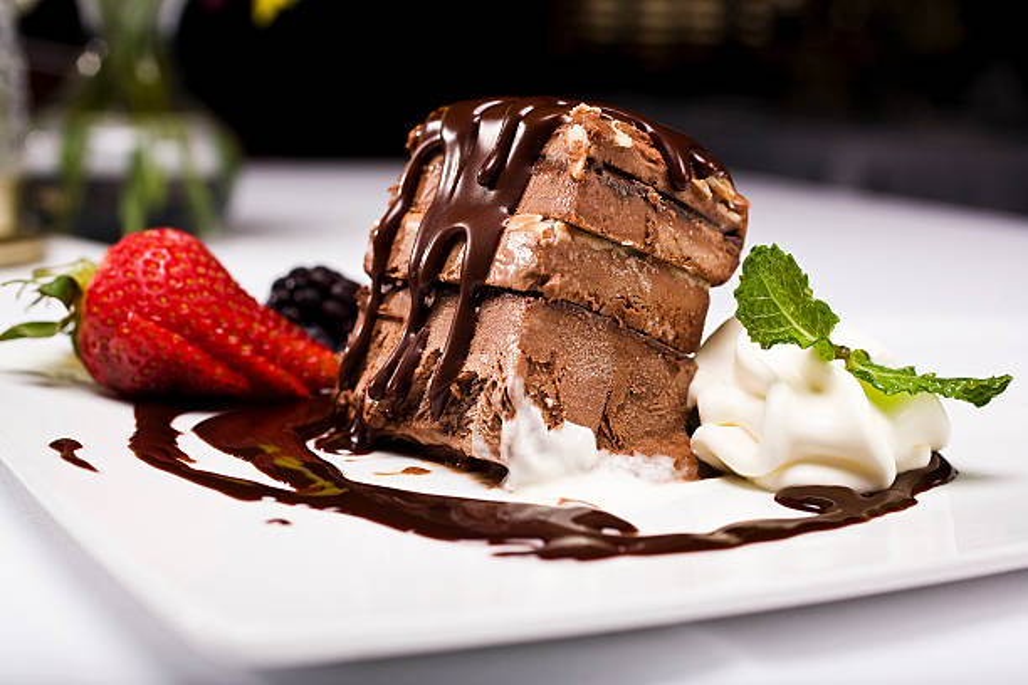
gripper opening for the blackberry at pixel (318, 303):
0.02 m
the layered chocolate cake at pixel (540, 289) width:
0.08 m
the cream swirl at pixel (805, 417) length:
0.05 m
proximity winner the layered chocolate cake at pixel (540, 289) vs the blackberry at pixel (318, 303):
the layered chocolate cake
the mint sprig at pixel (813, 326) size along longest axis:
0.05 m
